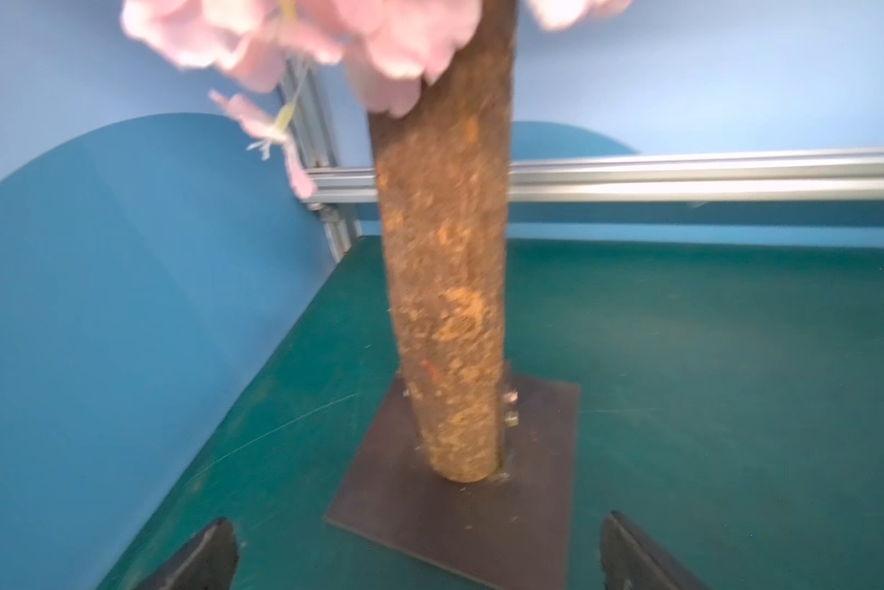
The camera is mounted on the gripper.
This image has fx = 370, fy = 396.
Prompt: The square plate at (x=467, y=535): does the gripper go up or down in its camera picture to point straight at it?
Response: down

Prompt: Tool tip moves 42 mm along its heading. Still short of the square plate at (x=467, y=535) afterwards?
Response: yes

Prompt: Tell me if the square plate at (x=467, y=535) is further right than the fingers.
Response: yes

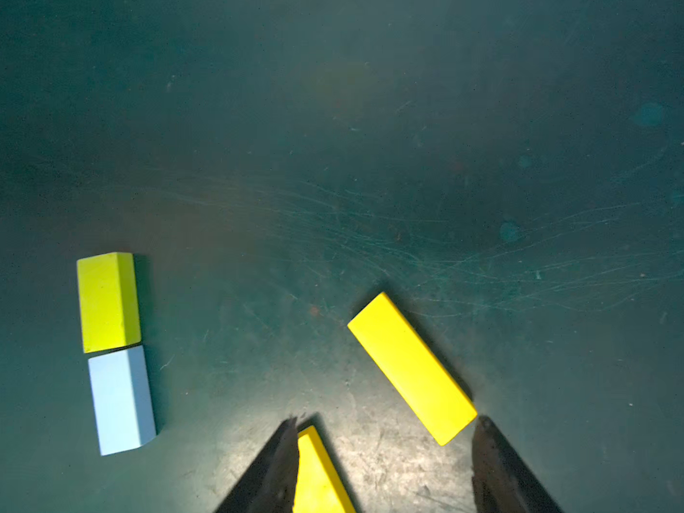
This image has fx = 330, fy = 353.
Prompt: Tool tip moves 200 mm along its heading. Still short of the lime-green block at (x=108, y=301) afterwards?
Response: no

Prompt: Tell me if the lime-green block at (x=108, y=301) is further right than the fingers.
Response: no

